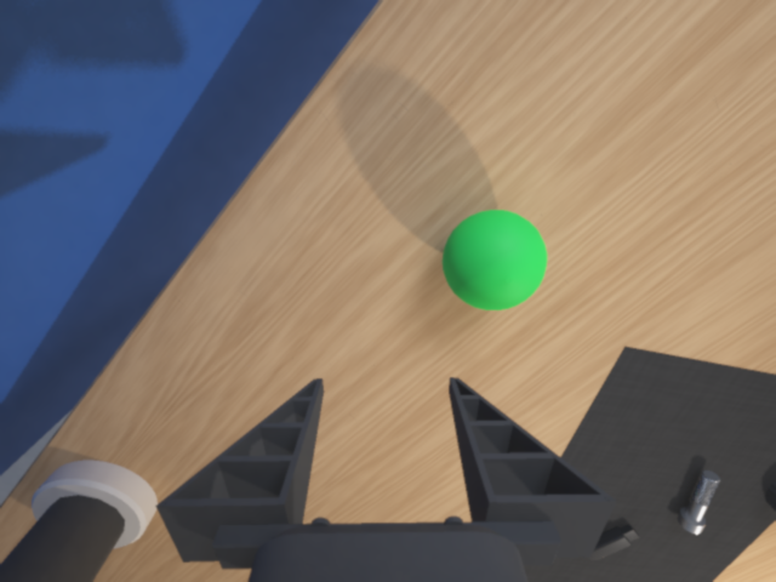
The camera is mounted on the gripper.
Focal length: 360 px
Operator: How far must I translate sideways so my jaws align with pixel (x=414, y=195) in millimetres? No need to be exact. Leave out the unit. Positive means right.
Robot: +17
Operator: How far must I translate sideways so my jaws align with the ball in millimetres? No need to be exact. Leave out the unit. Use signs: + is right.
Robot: +54
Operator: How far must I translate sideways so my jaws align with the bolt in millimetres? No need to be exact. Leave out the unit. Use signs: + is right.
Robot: +280
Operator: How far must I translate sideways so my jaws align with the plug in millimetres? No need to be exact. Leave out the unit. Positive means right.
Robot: +219
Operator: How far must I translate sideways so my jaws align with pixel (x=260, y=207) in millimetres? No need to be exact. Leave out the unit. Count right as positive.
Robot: -75
